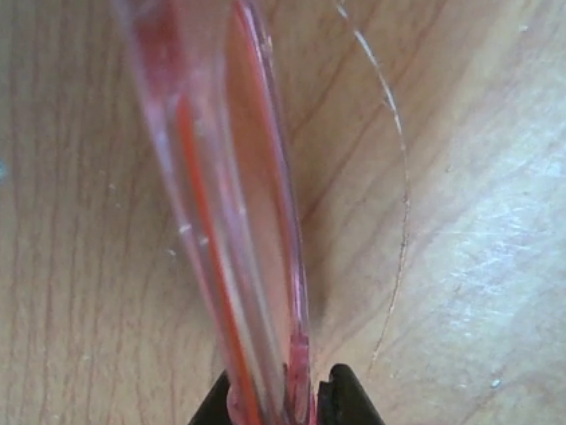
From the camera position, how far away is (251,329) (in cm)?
10.5

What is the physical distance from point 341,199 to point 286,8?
0.104 ft

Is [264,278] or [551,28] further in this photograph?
[264,278]

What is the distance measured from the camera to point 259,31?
7.5cm

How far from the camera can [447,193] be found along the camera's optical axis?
0.280 feet

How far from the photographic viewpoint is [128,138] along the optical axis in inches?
3.44

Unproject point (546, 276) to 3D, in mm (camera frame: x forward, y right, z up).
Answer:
(91, 46, -11)

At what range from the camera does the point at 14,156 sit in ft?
0.30

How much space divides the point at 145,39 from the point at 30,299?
0.213 feet

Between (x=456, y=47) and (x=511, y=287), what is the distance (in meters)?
0.04

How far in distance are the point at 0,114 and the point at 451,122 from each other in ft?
0.24

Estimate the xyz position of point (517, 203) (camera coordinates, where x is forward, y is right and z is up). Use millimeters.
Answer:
(84, 38, 2)

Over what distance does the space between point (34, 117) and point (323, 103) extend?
0.05m

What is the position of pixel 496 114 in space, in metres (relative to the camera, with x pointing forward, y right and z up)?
(0.077, 0.032, 0.014)

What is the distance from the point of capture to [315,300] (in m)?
0.10

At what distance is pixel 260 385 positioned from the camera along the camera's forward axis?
87mm

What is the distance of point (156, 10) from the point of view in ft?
0.25

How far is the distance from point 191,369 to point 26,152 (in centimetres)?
5.7

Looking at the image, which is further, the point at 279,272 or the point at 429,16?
the point at 279,272

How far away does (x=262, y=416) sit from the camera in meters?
0.08

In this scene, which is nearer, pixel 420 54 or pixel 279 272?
pixel 420 54
